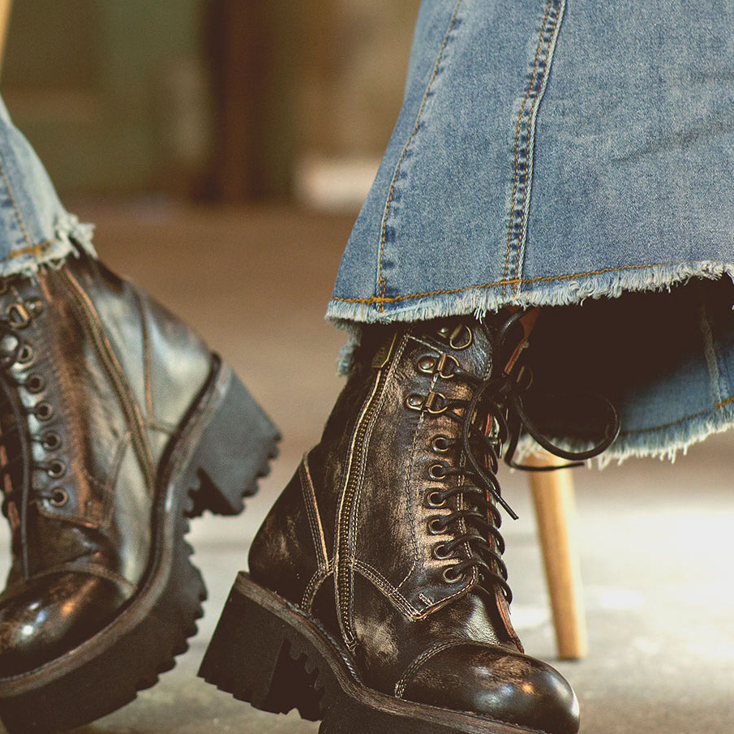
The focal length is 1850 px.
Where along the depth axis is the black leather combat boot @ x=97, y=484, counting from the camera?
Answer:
Around 103.9 centimeters.
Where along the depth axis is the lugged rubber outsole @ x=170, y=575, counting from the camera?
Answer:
Around 102.9 centimeters.
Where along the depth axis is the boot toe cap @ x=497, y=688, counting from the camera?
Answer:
Around 88.5 centimeters.
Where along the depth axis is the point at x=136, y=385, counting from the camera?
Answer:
Around 109.3 centimeters.
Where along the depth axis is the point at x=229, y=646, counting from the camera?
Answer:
Around 98.5 centimeters.
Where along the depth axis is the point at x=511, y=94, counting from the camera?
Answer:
Around 95.0 centimeters.
